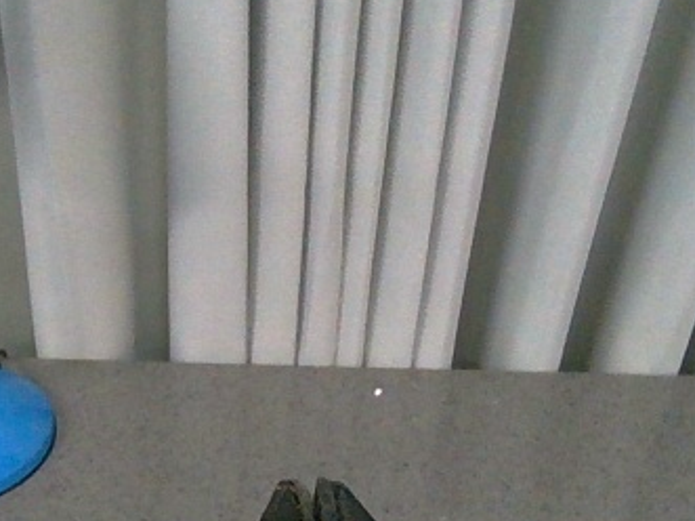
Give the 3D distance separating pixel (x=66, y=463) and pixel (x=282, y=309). Somewhere around 18.9 cm.
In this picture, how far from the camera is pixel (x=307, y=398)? 59.5 cm or so.
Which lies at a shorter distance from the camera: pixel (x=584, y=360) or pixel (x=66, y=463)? Pixel (x=66, y=463), I think.
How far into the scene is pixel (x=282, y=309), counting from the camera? The depth is 60.7 cm.
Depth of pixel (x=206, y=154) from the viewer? Somewhere near 53.7 cm.
